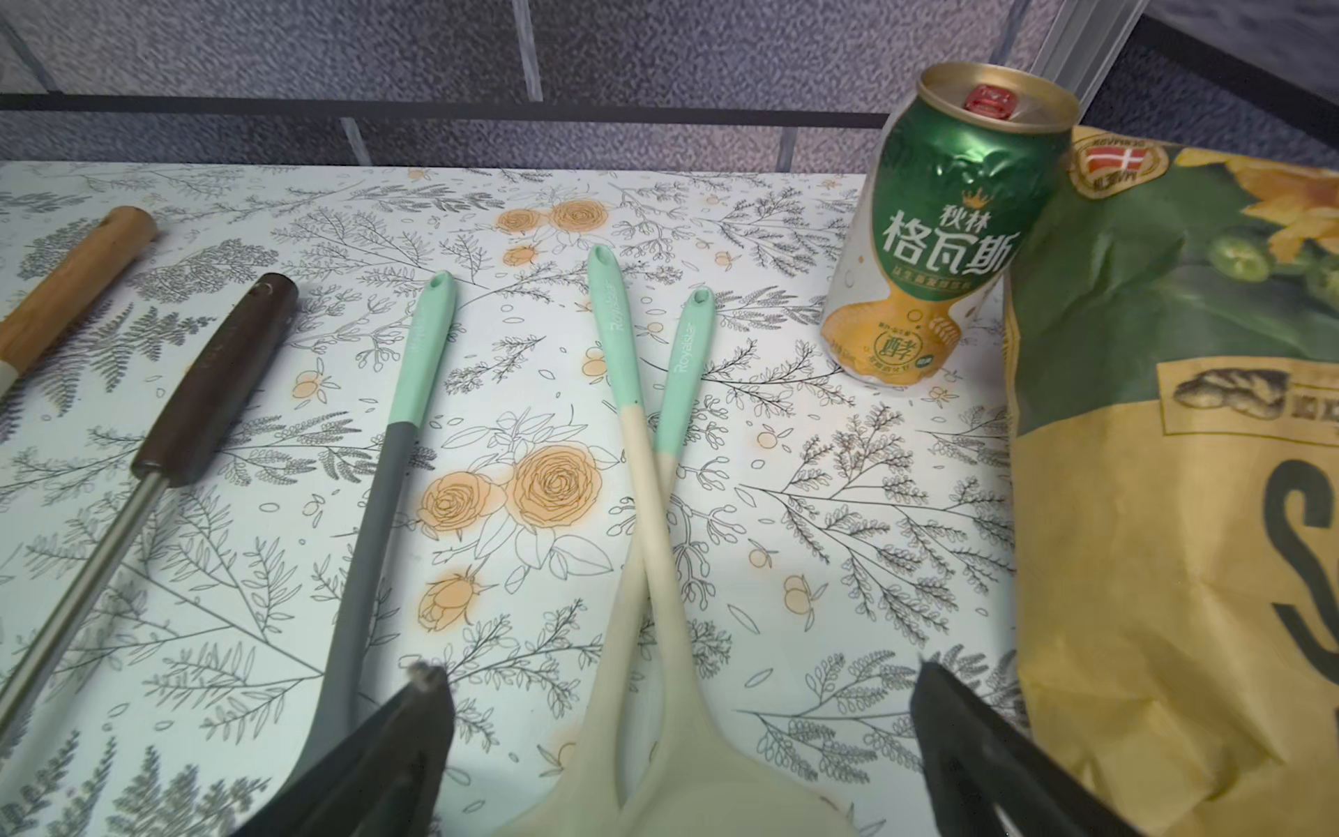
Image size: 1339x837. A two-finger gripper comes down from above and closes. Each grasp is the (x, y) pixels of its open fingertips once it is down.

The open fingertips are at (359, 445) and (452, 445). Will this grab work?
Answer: Yes

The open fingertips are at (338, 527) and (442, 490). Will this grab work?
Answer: Yes

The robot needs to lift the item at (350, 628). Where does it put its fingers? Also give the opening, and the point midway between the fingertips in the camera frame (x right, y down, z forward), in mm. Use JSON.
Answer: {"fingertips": [[365, 446], [447, 440]], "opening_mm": 35, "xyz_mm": [-119, 9, 207]}

